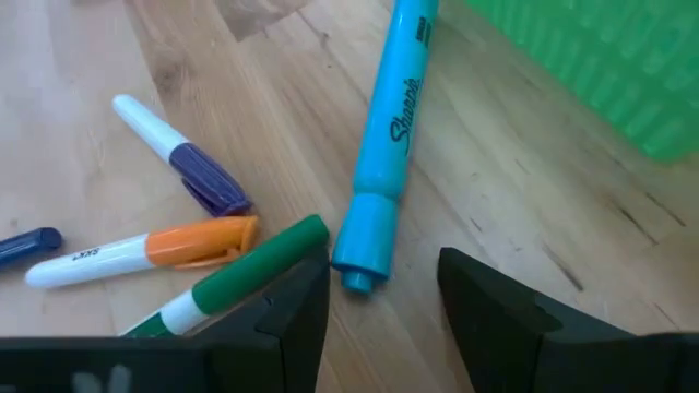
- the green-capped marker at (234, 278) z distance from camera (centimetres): 11.2
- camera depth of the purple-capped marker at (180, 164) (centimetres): 13.2
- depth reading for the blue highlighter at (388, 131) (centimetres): 11.6
